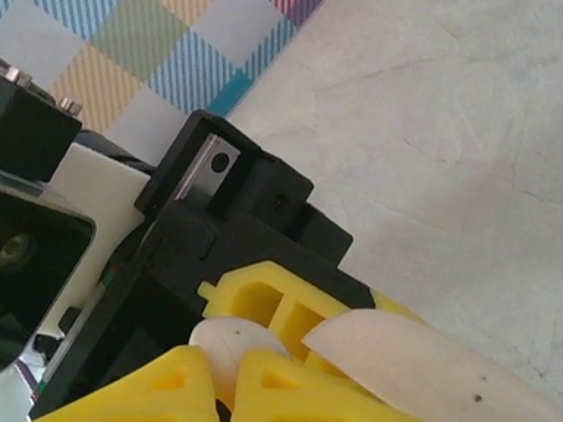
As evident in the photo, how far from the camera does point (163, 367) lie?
8.4 centimetres

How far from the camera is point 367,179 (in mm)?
480

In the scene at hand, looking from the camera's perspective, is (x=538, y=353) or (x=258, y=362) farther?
(x=538, y=353)

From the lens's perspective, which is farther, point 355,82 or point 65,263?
point 355,82

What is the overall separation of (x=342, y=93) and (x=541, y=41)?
0.580 ft

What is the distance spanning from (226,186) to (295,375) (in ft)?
0.35

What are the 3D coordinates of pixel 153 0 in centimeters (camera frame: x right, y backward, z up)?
(-14.5, -62.7, 23.9)

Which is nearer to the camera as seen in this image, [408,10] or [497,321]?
[497,321]

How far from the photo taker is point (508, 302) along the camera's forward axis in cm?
36.4

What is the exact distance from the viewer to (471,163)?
16.67 inches

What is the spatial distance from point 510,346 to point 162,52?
1.611 ft

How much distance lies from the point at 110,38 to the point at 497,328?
0.49 meters

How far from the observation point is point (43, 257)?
123mm

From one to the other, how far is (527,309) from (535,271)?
24 mm

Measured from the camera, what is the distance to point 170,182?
0.18 m

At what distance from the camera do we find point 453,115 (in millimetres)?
452

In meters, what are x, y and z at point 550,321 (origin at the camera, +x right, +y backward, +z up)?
(0.149, -0.345, -0.061)

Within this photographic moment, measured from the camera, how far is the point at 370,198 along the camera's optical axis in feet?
1.54

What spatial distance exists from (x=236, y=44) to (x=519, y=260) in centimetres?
45.2

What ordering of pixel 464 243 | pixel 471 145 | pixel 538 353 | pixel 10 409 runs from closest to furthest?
pixel 538 353, pixel 464 243, pixel 471 145, pixel 10 409

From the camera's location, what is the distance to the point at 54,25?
59.3cm

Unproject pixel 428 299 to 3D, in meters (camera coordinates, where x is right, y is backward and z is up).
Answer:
(0.096, -0.398, -0.058)

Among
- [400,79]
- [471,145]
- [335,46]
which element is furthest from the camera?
[335,46]
